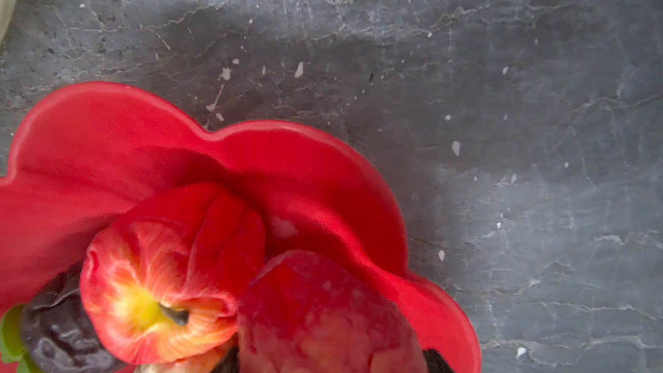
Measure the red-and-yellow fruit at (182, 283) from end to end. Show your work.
True size ≈ 6.1 cm
Edges: (143, 202), (213, 347)
Size in pixels = √((213 − 143)² + (347 − 202)²) = 161 px
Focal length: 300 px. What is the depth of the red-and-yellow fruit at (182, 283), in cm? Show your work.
Depth = focal length × true size ÷ size in pixels = 300 × 6.1 ÷ 161 = 11.4 cm
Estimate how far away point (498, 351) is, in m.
0.19
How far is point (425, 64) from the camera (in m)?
0.14
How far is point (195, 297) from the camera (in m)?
0.11
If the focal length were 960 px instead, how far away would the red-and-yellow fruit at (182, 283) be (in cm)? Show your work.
Depth = focal length × true size ÷ size in pixels = 960 × 6.1 ÷ 161 = 36.4 cm
